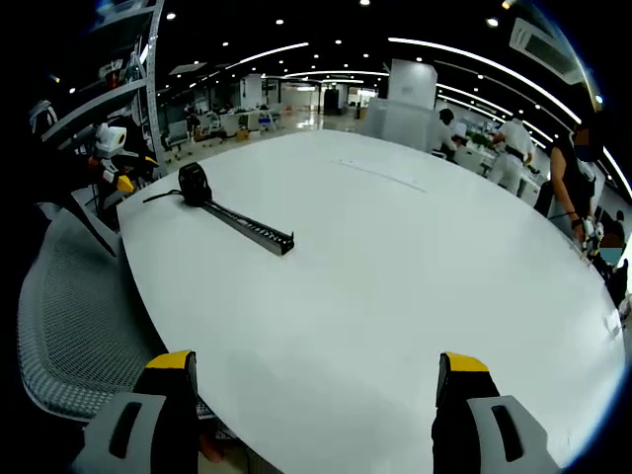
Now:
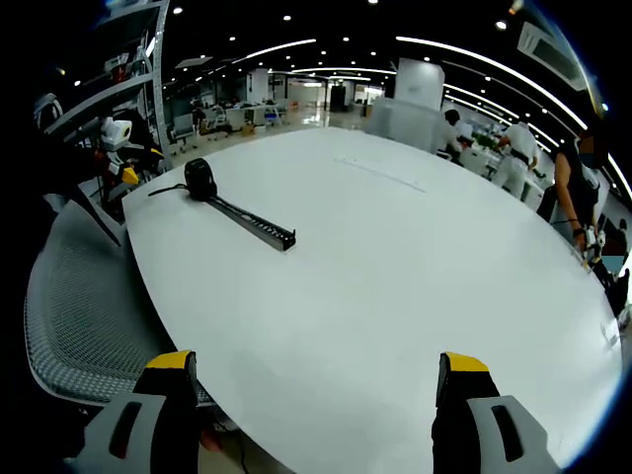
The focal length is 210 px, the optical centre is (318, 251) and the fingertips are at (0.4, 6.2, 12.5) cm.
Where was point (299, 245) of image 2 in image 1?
[297, 248]
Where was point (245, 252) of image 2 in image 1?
[242, 256]
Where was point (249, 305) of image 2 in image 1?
[247, 311]
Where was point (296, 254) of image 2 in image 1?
[295, 257]
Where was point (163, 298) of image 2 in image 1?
[159, 307]
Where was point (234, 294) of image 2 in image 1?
[231, 300]
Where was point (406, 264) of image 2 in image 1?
[408, 264]
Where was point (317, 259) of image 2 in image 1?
[315, 262]
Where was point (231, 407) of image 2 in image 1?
[229, 411]
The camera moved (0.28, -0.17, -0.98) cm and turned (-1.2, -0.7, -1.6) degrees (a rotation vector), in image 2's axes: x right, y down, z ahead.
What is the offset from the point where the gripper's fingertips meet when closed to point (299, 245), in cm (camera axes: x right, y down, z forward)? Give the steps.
In image 1: (297, 248)
Lens distortion: small
Corrected for the turn = (297, 248) rotated by (1.2, 0.7, 1.6) degrees = (300, 243)
Shift in y = 243 − 245 = -2 px, too small to triangulate
Depth ≈ 29.1 cm
Right of the camera = (x − centre x) × depth ÷ focal length = (299 − 318) × 29.1 ÷ 210 = -2.6 cm
Down from the camera = (y − centre y) × depth ÷ focal length = (245 − 251) × 29.1 ÷ 210 = -0.8 cm
Offset = (right, down, depth) − fingertips = (-2.6, -0.8, 29.1) − (0.4, 6.2, 12.5) = (-3.0, -7.0, 16.6) cm
Is that point where the fingertips would close? no
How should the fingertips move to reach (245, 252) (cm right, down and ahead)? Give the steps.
In image 1: (242, 256)
Lens distortion: small
Corrected for the turn = (242, 256) rotated by (1.2, 0.7, 1.6) degrees = (245, 250)
Shift in y = 250 − 252 = -2 px, too small to triangulate
Depth ≈ 27.6 cm
Right of the camera ≈ -10.1 cm
Down from the camera ≈ 0.1 cm
Offset = (right, down, depth) − fingertips = (-10.1, 0.1, 27.6) − (0.4, 6.2, 12.5) = (-10.5, -6.1, 15.1) cm
Is that point where the fingertips would close? no
